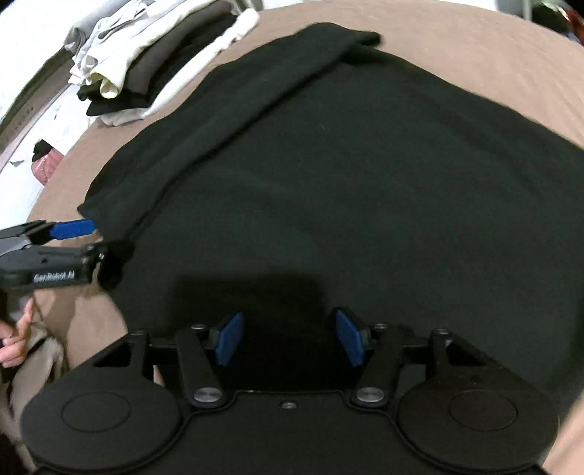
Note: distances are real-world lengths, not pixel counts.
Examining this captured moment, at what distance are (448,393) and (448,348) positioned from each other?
1.19 inches

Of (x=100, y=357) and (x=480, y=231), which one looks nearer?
(x=100, y=357)

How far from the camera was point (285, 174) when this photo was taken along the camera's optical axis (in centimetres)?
20.1

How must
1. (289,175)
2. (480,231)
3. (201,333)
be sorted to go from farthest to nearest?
1. (289,175)
2. (480,231)
3. (201,333)

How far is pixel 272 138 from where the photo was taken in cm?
22.0

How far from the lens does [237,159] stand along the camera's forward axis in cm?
22.2

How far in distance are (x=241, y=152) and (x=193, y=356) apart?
7.36 inches

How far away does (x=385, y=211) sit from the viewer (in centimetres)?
16.7

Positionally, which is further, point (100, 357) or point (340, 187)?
point (340, 187)

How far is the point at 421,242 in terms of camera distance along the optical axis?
148 millimetres

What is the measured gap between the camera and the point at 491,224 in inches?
5.34

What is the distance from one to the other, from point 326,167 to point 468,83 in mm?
164

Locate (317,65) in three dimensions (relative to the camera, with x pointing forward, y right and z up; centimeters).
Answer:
(22.4, 2.4, 16.3)

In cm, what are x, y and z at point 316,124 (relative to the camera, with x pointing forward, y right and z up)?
(21.2, 2.0, 9.2)

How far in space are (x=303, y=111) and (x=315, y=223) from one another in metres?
0.12

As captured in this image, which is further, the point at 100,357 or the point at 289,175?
the point at 289,175

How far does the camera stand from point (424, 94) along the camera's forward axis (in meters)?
0.19

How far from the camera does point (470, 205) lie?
0.481ft

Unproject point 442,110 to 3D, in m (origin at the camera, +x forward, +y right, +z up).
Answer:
(0.180, 0.120, 0.103)

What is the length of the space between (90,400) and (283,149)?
206 millimetres

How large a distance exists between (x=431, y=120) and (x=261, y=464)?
8.93 inches

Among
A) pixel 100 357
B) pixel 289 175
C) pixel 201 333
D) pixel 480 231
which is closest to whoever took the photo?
pixel 100 357

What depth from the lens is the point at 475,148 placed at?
159mm
